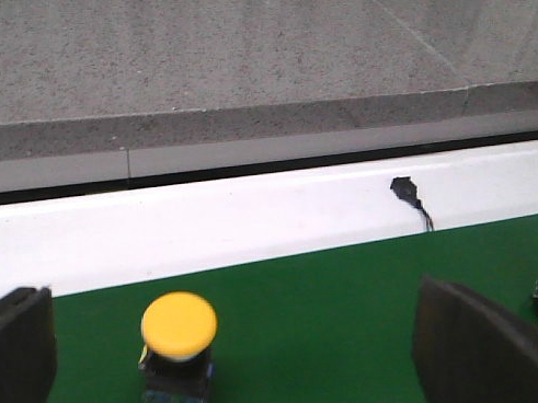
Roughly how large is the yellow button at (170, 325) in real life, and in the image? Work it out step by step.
Real size ≈ 3.9 cm
Edge pixels: (141, 325), (216, 325)
Size in the image = 216 - 141 = 75 px
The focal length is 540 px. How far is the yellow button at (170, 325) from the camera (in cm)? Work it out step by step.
Depth = focal length × real size / size in the image = 540 × 3.9 / 75 = 28.1 cm
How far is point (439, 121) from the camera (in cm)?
61.7
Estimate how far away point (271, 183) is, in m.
0.587
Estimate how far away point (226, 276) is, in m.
0.400
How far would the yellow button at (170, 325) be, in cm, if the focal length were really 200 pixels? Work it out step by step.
Depth = focal length × real size / size in the image = 200 × 3.9 / 75 = 10.4 cm
